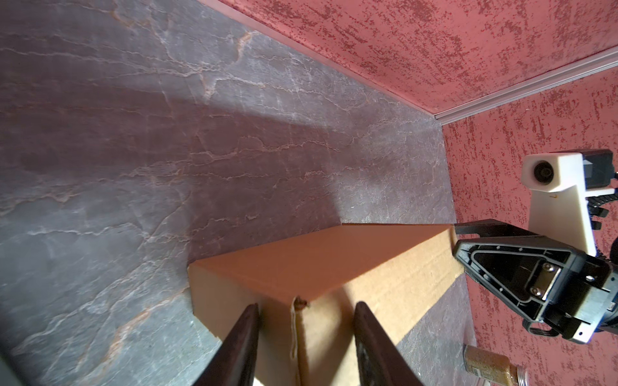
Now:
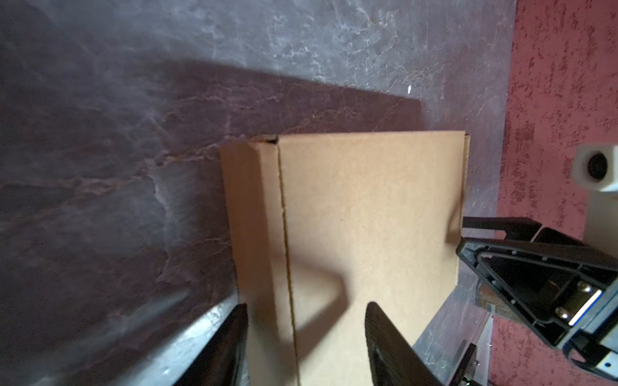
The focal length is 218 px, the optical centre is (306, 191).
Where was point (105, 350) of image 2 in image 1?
out of view
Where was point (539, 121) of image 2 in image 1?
[480, 215]
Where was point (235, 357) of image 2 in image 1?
on the gripper
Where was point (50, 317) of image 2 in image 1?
out of view
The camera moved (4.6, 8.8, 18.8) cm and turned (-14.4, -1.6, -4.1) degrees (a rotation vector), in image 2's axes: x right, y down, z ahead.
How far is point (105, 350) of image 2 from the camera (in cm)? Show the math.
Match in image 1: out of view, so can't triangulate
Depth ~ 7.8 cm
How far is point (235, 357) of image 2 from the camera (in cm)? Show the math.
Match in image 1: it moves with the camera, so can't triangulate
Depth ~ 7.9 cm
